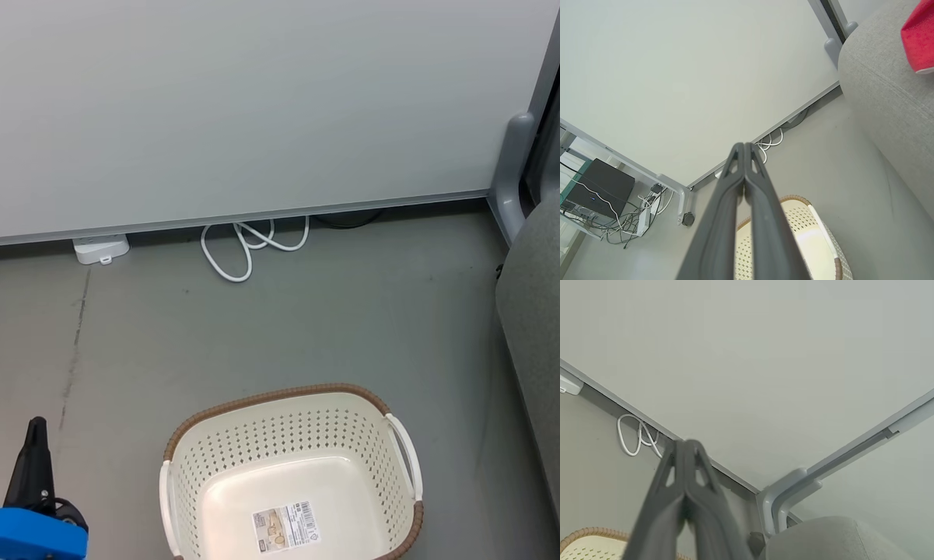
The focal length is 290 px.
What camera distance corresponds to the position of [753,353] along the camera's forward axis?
0.711 meters

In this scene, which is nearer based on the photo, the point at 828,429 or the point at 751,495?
the point at 828,429

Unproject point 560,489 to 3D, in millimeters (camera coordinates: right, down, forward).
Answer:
(-380, 144, 536)

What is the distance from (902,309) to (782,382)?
0.952 feet

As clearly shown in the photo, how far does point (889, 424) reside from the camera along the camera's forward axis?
0.871 m

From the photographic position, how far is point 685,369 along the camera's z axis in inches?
28.31

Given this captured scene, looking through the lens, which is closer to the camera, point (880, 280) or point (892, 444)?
point (880, 280)

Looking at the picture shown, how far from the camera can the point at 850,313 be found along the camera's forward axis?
0.682 metres

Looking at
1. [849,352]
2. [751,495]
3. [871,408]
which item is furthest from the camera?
[751,495]

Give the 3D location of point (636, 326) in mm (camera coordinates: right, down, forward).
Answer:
(-252, -218, 644)

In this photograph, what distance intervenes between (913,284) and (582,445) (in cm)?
80.8

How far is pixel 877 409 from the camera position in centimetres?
83.7

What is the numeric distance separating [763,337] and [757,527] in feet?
2.048

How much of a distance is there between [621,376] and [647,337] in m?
0.132

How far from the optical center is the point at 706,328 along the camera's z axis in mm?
665

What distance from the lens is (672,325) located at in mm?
652

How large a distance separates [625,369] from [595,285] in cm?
20.1

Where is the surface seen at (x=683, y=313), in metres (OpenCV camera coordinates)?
(-0.141, -0.239, 0.641)

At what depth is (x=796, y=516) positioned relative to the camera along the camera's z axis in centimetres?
109.2

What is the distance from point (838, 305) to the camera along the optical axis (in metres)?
0.669

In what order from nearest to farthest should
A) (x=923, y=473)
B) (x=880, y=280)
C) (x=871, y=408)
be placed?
1. (x=880, y=280)
2. (x=871, y=408)
3. (x=923, y=473)

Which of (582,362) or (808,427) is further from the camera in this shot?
(808,427)

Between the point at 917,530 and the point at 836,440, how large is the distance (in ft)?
1.834
